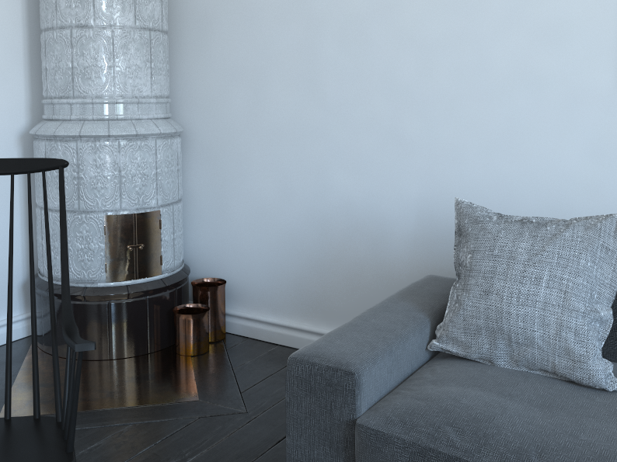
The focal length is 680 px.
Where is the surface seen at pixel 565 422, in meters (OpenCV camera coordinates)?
(0.63, 0.47, 1.77)

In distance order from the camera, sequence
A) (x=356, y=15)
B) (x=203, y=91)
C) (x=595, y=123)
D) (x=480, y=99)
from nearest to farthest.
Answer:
(x=595, y=123) → (x=480, y=99) → (x=356, y=15) → (x=203, y=91)

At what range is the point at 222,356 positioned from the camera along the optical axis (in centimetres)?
321

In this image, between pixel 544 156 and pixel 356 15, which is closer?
pixel 544 156

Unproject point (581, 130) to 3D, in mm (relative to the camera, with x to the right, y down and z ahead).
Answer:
(991, -369, 2505)

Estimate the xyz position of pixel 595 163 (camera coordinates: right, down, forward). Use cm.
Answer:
(103, -25, 250)

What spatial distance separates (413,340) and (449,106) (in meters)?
1.07

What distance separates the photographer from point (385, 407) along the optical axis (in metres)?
1.86

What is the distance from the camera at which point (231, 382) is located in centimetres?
293

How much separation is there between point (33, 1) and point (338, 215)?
1840mm

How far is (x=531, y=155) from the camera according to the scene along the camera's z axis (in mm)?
2615

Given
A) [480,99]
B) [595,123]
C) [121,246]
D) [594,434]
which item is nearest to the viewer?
[594,434]

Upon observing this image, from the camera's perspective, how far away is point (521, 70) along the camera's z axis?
8.44 feet

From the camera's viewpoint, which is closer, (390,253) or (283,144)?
(390,253)

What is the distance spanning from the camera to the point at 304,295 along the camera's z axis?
326 cm

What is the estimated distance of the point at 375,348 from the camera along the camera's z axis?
1960 millimetres

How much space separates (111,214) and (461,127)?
5.15ft

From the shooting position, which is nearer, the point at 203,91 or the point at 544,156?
the point at 544,156

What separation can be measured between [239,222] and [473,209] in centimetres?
144

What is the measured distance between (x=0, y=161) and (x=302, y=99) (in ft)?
4.73

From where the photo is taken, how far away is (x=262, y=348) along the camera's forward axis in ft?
10.9

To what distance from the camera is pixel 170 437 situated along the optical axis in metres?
2.47

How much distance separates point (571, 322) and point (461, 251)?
0.40m
